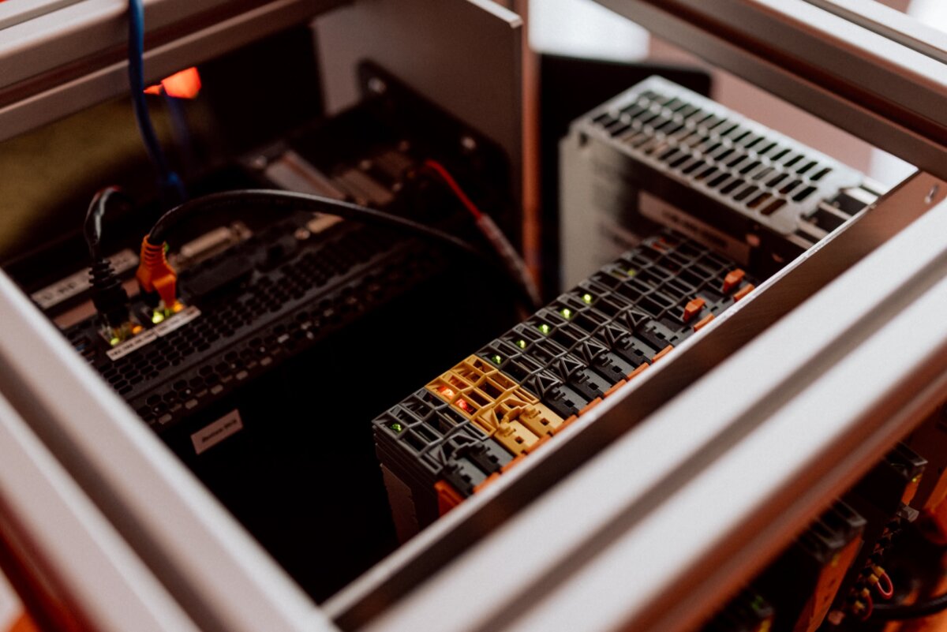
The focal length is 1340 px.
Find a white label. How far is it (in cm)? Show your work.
Position in the image: (692, 228)
Edge pixels: (638, 199), (749, 257)
Span in pixels = sqrt((749 - 638)^2 + (257 - 199)^2) = 125 px
True span: about 6.0 cm
Distance = focal length * true span / span in pixels = 1340 * 6.0 / 125 = 64.3 cm
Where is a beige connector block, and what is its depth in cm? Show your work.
Position in the image: (496, 404)
Edge pixels: (443, 374), (551, 433)
Span in pixels = sqrt((551 - 443)^2 + (433 - 374)^2) = 123 px
True span: about 4.9 cm
Distance = focal length * true span / span in pixels = 1340 * 4.9 / 123 = 53.4 cm
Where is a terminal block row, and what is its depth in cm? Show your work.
Position in the image: (553, 370)
Edge pixels: (391, 486), (720, 256)
Span in pixels = sqrt((720 - 391)^2 + (486 - 256)^2) = 401 px
True span: about 16.5 cm
Distance = focal length * true span / span in pixels = 1340 * 16.5 / 401 = 55.1 cm
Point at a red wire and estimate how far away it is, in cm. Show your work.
Position in the image: (454, 186)
Edge pixels: (429, 159), (479, 218)
Span in pixels = sqrt((479 - 429)^2 + (218 - 159)^2) = 77 px
True span: about 3.8 cm
Distance = focal length * true span / span in pixels = 1340 * 3.8 / 77 = 66.1 cm
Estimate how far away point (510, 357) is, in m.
0.554
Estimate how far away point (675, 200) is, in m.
0.654
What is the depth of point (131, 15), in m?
0.585
